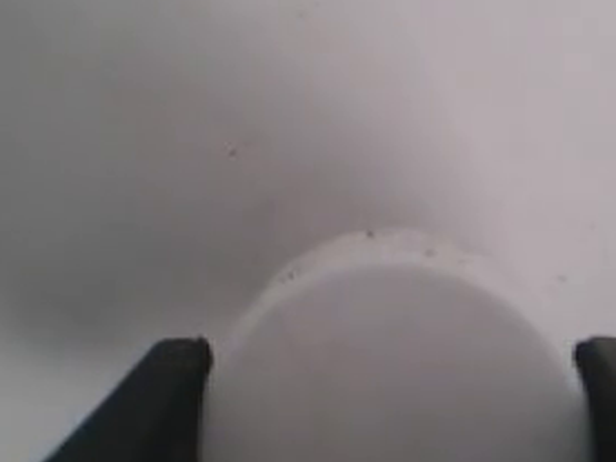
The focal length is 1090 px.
In the actual world, the point at 450,356 is how far from the point at 201,245, in metres? A rough figure will do. Number only.
Answer:
0.05
Which of these is closer to the viewer: the point at 450,356 or the point at 201,245?
Answer:
point at 450,356
At what distance from the camera does the point at 559,3 appear, in metres? A rough figure will do. Number only.
Answer:
0.14
If I'm looking through this camera, how far away is the point at 548,367, in metres? A rough figure will do. Number only.
Answer:
0.10
i need the depth for the point at 199,369
(Unit: metres) A rough figure will do. Number only.
Answer:
0.11
